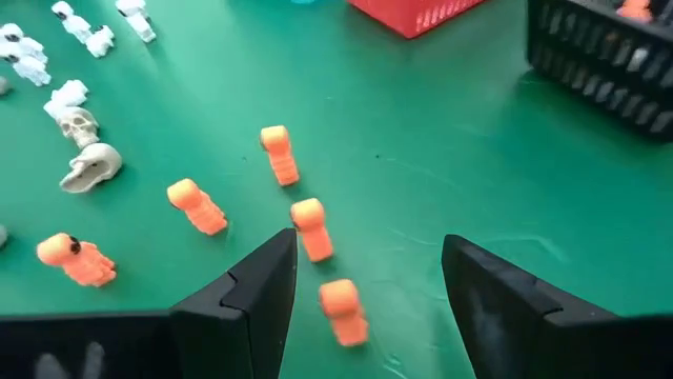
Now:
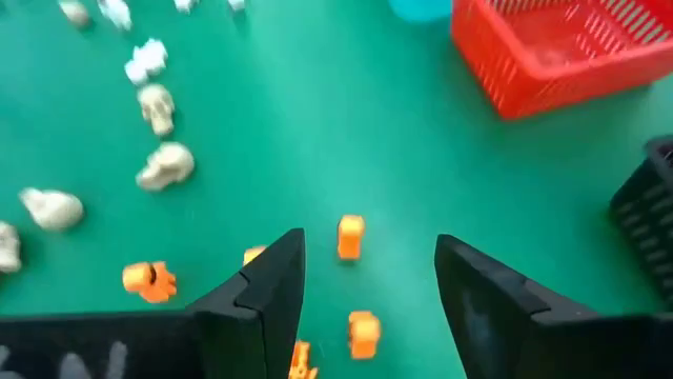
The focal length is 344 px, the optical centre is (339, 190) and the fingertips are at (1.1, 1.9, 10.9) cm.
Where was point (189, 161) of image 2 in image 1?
[116, 156]
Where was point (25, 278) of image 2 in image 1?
out of view
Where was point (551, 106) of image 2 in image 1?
[446, 14]
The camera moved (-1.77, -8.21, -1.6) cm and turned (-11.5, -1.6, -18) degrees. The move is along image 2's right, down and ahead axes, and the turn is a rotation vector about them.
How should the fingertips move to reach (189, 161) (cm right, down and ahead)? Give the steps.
Same point in image 1: (116, 156)
Lens distortion: small
Without the rotation = (116, 156) rotated by (11.5, 1.6, 18) degrees = (149, 16)
Shift in y = 16 - 161 = -145 px
Pixels from centre = 16 - 190 = -174 px
Depth = (focal length × move down - pixels from centre × move ahead) / shift = (344 × (-8.21) - (-174) × (-1.6)) / (-145) = (-2824.24 - 278.4) / (-145) = -3102.64 / (-145) = 21.4 cm
Right of the camera = (x - centre x) × depth / focal length = (189 - 339) × 21.4 / 344 = -9.3 cm
Down from the camera = (y - centre y) × depth / focal length = (161 - 190) × 21.4 / 344 = -1.8 cm
Offset = (right, down, depth) - fingertips = (-9.3, -1.8, 21.4) - (1.1, 1.9, 10.9) = (-10.4, -3.7, 10.5) cm
Would the fingertips close on that exact spot? no
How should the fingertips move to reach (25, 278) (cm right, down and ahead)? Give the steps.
Same point in image 1: out of view, so can't triangulate
Depth by eye ≈ 19.0 cm
Right of the camera ≈ -17.6 cm
Down from the camera ≈ 4.9 cm
Offset = (right, down, depth) - fingertips = (-17.6, 4.9, 19.0) - (1.1, 1.9, 10.9) = (-18.7, 3.0, 8.1) cm
Would the fingertips close on that exact spot? no
